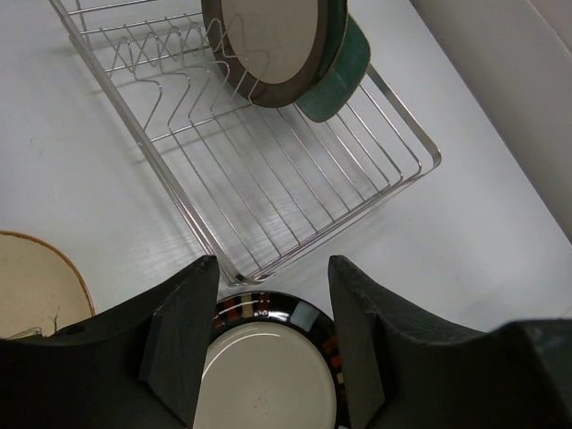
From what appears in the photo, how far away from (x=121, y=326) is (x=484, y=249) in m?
0.600

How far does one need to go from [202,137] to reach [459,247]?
16.13 inches

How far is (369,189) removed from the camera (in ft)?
1.737

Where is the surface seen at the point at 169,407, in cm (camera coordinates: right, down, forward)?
(-2.9, 4.7, 8.7)

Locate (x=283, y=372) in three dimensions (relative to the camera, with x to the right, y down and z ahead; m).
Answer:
(-0.002, 0.166, 0.375)

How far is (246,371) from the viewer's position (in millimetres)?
365

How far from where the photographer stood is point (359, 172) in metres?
0.535

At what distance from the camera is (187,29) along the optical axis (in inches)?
20.95

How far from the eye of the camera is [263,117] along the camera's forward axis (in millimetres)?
515

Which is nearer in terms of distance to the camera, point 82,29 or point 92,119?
point 92,119

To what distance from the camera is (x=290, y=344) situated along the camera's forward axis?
386 mm

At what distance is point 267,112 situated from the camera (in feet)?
1.710

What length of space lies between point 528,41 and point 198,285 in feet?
2.571

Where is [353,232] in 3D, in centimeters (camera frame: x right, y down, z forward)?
(9.2, 2.5, 49.1)

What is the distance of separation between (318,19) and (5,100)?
35.5 cm

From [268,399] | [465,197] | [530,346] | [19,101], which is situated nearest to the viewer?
[530,346]

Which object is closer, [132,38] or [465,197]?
[132,38]

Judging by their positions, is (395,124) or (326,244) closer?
(326,244)

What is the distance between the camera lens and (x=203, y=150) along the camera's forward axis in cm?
46.1

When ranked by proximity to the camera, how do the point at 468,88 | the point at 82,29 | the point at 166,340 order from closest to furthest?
1. the point at 166,340
2. the point at 82,29
3. the point at 468,88

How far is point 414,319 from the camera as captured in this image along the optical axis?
0.079 metres

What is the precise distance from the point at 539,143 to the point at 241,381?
685mm

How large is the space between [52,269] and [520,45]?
814mm
